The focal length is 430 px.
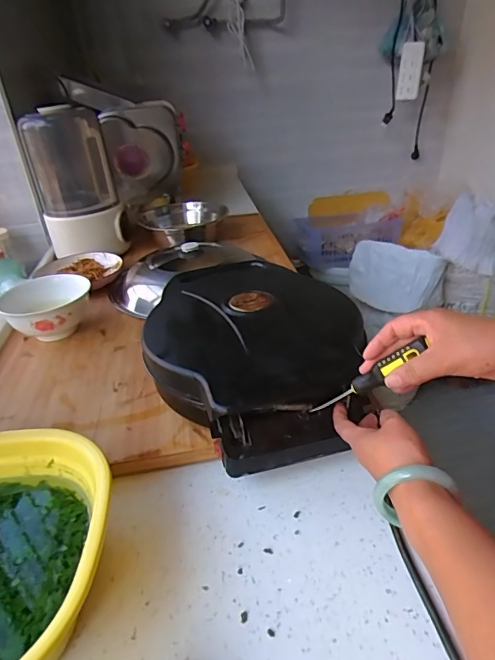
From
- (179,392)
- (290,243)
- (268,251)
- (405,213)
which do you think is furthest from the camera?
(290,243)

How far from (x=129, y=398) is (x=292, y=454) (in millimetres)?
258

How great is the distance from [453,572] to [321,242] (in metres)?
1.897

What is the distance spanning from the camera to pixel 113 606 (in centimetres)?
40.4

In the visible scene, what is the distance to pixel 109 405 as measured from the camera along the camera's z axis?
61.5 cm

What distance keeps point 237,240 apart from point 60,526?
2.912 feet

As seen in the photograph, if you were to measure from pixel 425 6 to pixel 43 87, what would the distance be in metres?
1.513

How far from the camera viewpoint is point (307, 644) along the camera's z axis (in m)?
0.367

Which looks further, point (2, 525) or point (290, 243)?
point (290, 243)

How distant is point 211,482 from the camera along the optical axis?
0.520 meters

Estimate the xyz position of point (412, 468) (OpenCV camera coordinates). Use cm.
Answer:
(13.1, 11.0, 34.5)

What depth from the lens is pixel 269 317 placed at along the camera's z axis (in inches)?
22.36

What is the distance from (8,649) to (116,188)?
3.560 ft

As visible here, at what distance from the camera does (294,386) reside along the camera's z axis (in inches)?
17.82

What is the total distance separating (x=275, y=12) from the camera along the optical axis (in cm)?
170.3

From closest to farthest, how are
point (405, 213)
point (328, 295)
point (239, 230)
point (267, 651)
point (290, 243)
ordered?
point (267, 651)
point (328, 295)
point (239, 230)
point (405, 213)
point (290, 243)

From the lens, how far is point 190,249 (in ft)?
3.047

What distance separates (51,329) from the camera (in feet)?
2.414

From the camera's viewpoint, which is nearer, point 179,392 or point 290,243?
point 179,392

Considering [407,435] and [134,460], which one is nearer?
[407,435]

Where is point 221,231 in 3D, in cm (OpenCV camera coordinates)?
(-7.5, -28.3, 124.2)

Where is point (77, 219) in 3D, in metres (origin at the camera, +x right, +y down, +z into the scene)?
(-0.396, -0.258, 1.011)

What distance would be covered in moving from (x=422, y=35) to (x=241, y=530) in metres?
1.965
